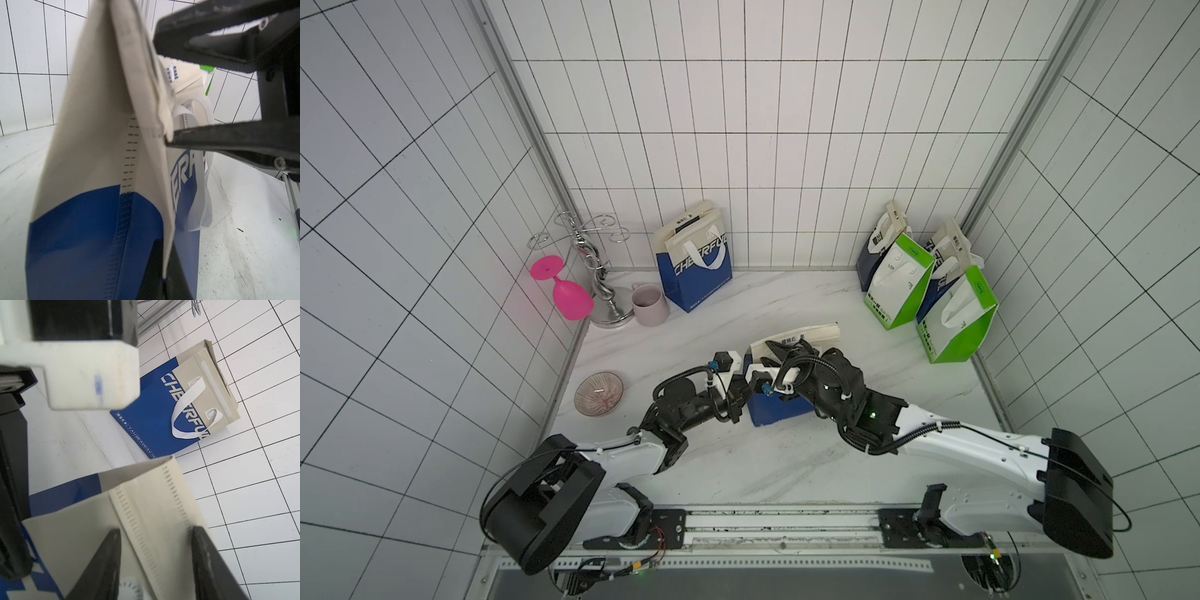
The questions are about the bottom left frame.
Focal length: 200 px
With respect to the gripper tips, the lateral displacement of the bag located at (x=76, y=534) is 40 mm left.
